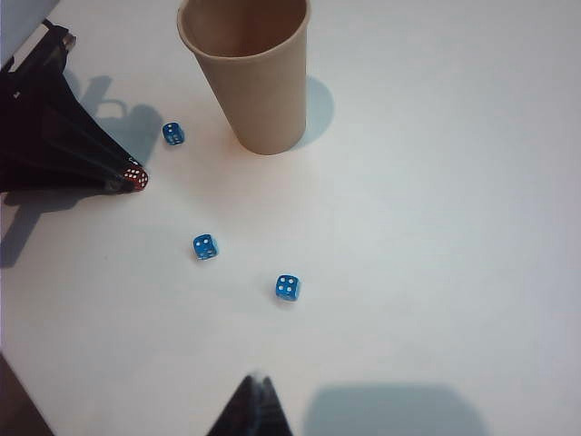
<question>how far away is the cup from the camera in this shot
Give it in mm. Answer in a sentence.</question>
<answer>The cup sits about 275 mm away.</answer>
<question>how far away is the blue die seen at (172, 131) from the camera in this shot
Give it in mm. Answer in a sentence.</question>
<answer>The blue die seen at (172, 131) sits about 300 mm away.</answer>
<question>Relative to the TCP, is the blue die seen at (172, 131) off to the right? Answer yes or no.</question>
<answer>No.</answer>
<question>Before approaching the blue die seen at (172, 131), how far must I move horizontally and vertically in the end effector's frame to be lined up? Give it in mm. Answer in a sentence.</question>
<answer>To line the gripper up with the blue die seen at (172, 131) in its own frame, it should move 85 mm to the left and 22 mm down.</answer>
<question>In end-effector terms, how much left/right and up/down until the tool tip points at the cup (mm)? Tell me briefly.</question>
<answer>28 mm to the left and 35 mm up.</answer>
